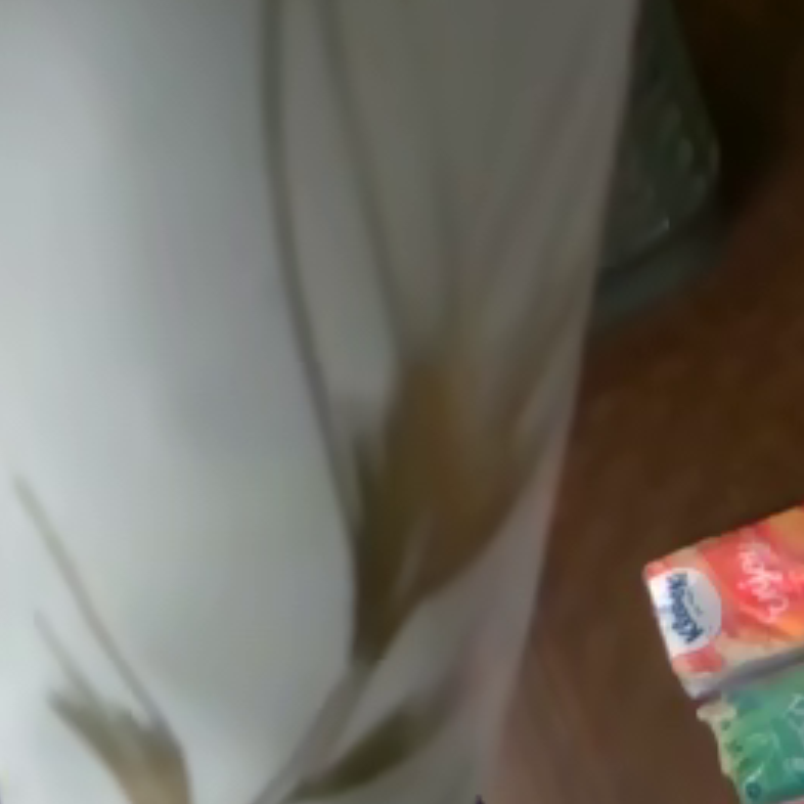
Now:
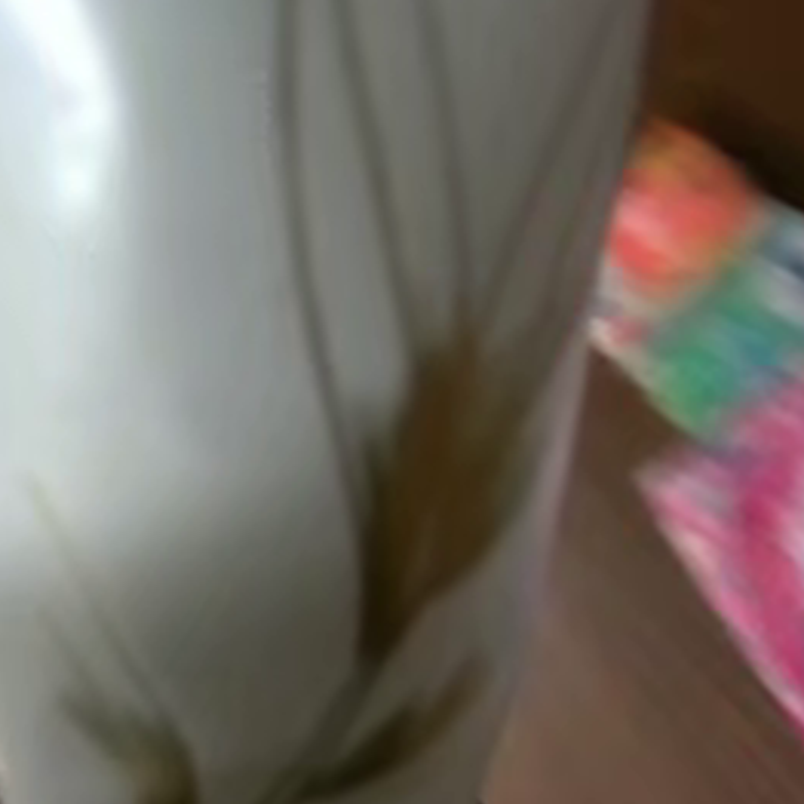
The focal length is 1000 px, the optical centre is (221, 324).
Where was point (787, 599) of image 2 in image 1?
out of view
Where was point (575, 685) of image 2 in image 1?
out of view
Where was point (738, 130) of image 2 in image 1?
out of view
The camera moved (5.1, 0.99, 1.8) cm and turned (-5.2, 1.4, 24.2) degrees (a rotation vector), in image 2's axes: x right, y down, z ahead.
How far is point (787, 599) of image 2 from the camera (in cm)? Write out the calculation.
Match in image 1: out of view, so can't triangulate
Depth ≈ 25.8 cm
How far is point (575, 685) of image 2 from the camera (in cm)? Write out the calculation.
Match in image 1: out of view, so can't triangulate
Depth ≈ 35.8 cm
